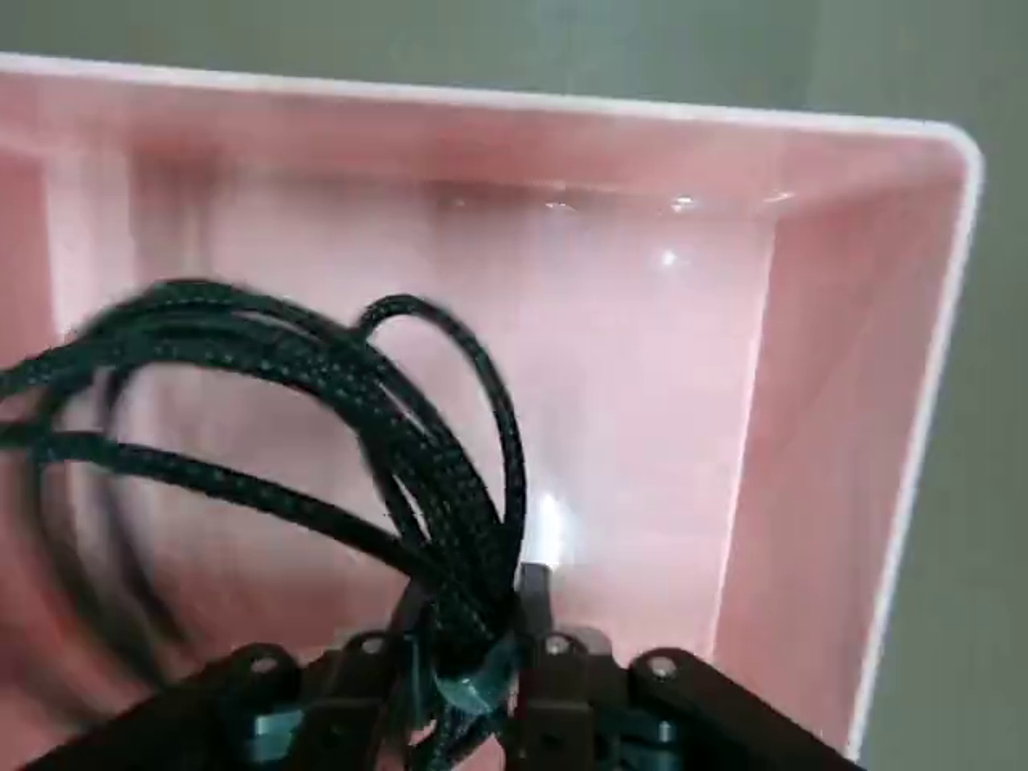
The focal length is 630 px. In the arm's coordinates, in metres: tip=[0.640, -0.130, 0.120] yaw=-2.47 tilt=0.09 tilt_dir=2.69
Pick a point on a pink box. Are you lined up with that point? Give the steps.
Pink box: pixel (709, 293)
Where the gripper would land: (483, 596)
Offset right in the image ≈ 0.090 m
Offset up in the image ≈ 0.069 m
Image right, in the arm's axes = (cos(yaw), sin(yaw)) = (cos(-2.47), sin(-2.47)) = (-0.783, -0.622)
Image up, in the arm's axes = (-sin(yaw), cos(yaw)) = (0.622, -0.783)
Move = offset right * image right + offset up * image up = 0.090 * (-0.783, -0.622) + 0.069 * (0.622, -0.783) = (-0.028, -0.110) m
Target = tip + move = (0.640, -0.130) + (-0.028, -0.110) = (0.612, -0.240) m
Distance to move = sqrt((-0.028)^2 + (-0.110)^2) = 0.114 m
Lined up (within 0.02 m)? 0.114 >= 0.02, so no
